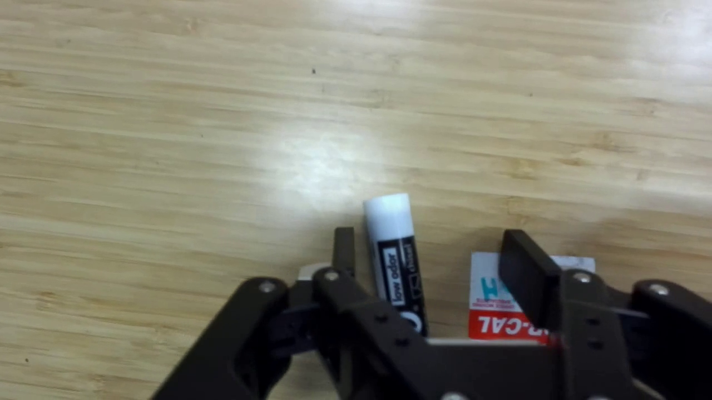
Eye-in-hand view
further back: point (596,285) or point (21,368) = point (21,368)
true distance point (21,368) to point (270,191) = 13.0 centimetres
point (478,79) to point (92,200) dist = 17.0 centimetres
straight-line distance point (344,202) to point (221,229) = 5.3 centimetres
distance camera to point (270,191) = 17.1 centimetres
point (478,79) camera depth = 17.0 centimetres
